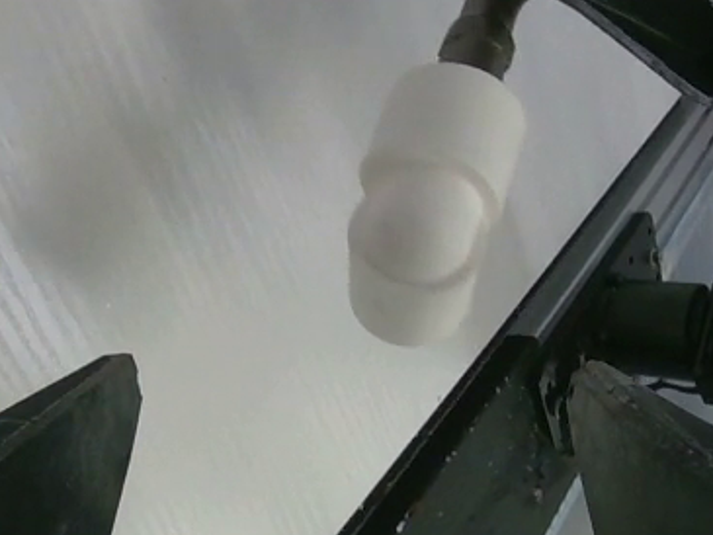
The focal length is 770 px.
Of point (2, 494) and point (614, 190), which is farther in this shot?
point (614, 190)

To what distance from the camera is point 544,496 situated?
45.5 centimetres

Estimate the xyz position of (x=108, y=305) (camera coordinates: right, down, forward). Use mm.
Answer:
(-76, 12, 231)

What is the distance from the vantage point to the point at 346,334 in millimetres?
319

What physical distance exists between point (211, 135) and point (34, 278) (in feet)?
0.257

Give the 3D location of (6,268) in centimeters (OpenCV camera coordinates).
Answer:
(-9.6, 0.0, 20.6)

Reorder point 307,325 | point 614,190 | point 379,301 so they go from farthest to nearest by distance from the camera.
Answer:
point 614,190 → point 307,325 → point 379,301

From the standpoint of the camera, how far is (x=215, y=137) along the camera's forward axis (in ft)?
0.852

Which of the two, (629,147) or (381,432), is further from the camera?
(629,147)

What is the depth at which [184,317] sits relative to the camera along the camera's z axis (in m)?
0.253

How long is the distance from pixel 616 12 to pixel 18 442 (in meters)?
0.185

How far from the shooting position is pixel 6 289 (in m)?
0.206

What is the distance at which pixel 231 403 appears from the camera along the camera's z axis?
0.271 metres

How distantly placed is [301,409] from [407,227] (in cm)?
14.3

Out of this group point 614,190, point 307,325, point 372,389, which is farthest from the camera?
point 614,190

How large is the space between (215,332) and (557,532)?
316 mm

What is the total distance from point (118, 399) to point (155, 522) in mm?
127

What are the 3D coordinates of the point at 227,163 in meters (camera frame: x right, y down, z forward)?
(-0.045, -0.036, 0.264)

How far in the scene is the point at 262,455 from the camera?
28.4cm

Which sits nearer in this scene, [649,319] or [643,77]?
[649,319]

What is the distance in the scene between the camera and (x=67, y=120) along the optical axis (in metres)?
0.217

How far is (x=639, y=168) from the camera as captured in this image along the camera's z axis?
0.568 m

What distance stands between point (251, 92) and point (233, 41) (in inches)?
0.72
